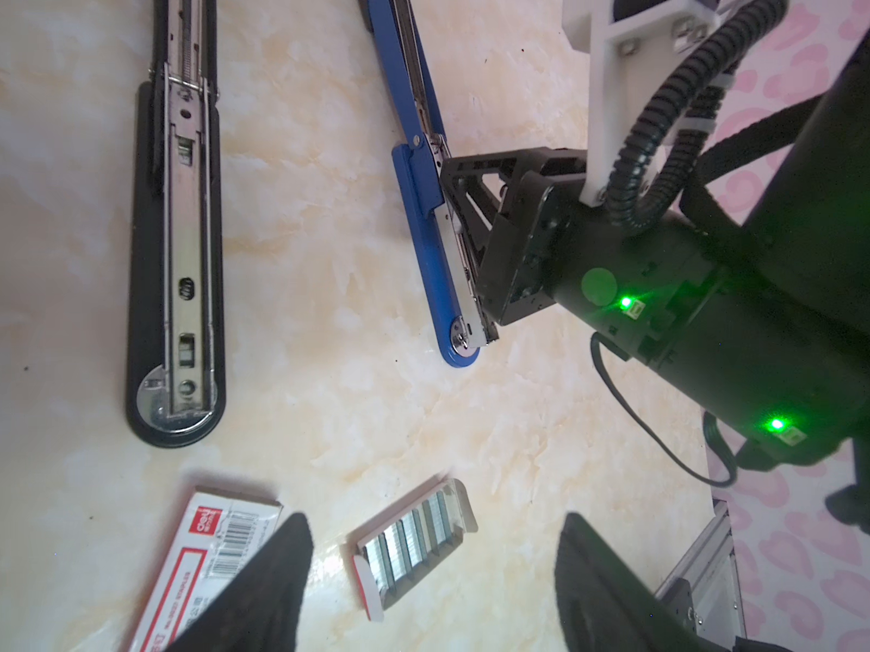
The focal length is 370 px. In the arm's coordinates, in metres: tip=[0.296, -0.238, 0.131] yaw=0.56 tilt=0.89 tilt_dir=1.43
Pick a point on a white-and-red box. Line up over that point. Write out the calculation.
White-and-red box: pixel (226, 528)
Where the gripper would land: (277, 465)
Gap right in the picture ≈ -0.024 m
Gap up in the picture ≈ -0.021 m
Picture right, in the arm's axes = (cos(yaw), sin(yaw)) = (cos(0.56), sin(0.56)) = (0.847, 0.531)
Picture up, in the arm's axes = (-sin(yaw), cos(yaw)) = (-0.531, 0.847)
Move = gap right × picture right + gap up × picture up = -0.024 × (0.847, 0.531) + (-0.021) × (-0.531, 0.847) = (-0.009, -0.031) m
Target = tip + move = (0.296, -0.238) + (-0.009, -0.031) = (0.287, -0.269) m
Distance to move = √((-0.009)² + (-0.031)²) = 0.032 m
Lined up already (within 0.02 m)? 0.032 ≥ 0.02, so no
